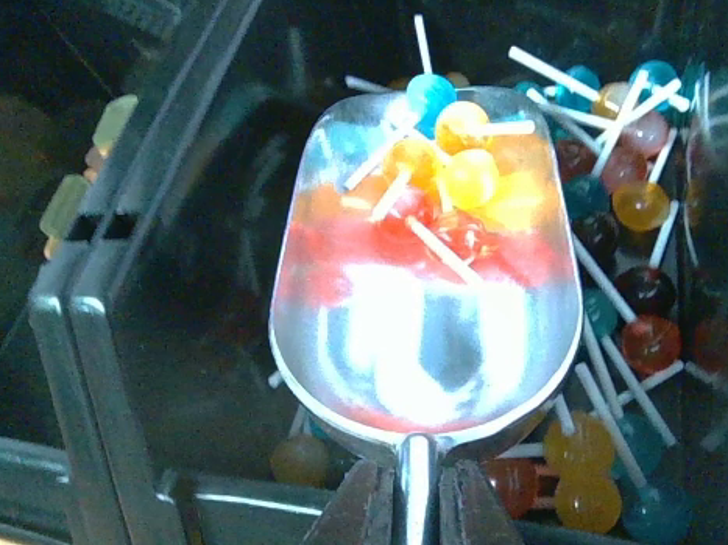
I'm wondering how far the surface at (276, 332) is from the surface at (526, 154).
Roughly 71 mm
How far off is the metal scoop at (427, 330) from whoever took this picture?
Roughly 115 mm
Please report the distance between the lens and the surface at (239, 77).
Roughly 143 mm
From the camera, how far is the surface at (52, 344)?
Roughly 113 mm
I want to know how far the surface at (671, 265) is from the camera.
Roughly 158 mm
